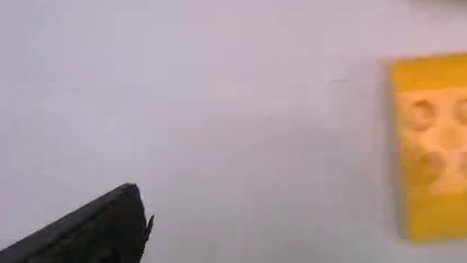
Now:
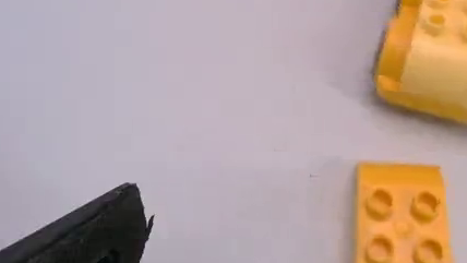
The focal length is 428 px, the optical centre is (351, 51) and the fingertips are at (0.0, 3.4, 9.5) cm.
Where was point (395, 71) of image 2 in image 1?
out of view
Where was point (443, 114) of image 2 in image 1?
out of view
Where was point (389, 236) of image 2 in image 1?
[435, 148]
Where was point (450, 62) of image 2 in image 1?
out of view
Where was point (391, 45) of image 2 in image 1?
out of view
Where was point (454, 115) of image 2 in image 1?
out of view
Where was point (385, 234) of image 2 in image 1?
[430, 146]
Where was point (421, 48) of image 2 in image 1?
out of view
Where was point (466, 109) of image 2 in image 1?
out of view
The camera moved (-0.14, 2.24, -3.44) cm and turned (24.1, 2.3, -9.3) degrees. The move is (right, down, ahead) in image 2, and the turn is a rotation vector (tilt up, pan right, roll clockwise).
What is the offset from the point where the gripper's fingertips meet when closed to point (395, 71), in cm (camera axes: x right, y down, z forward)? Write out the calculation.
Match in image 1: out of view, so can't triangulate
Estimated depth ≈ 18.4 cm
Right of the camera = (x - centre x) · depth / focal length = (395 - 351) · 18.4 / 428 = 1.9 cm
Down from the camera = (y - centre y) · depth / focal length = (71 - 51) · 18.4 / 428 = 0.9 cm
Offset = (right, down, depth) - fingertips = (1.9, 0.9, 18.4) - (0.0, 3.4, 9.5) = (1.9, -2.5, 8.9) cm
Between the fingers? no
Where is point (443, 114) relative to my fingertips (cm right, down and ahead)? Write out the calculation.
Match in image 1: out of view, so can't triangulate
Estimated depth ≈ 18.4 cm
Right of the camera = (x - centre x) · depth / focal length = (443 - 351) · 18.4 / 428 = 4.0 cm
Down from the camera = (y - centre y) · depth / focal length = (114 - 51) · 18.4 / 428 = 2.7 cm
Offset = (right, down, depth) - fingertips = (4.0, 2.7, 18.4) - (0.0, 3.4, 9.5) = (4.0, -0.7, 8.9) cm
Between the fingers? no
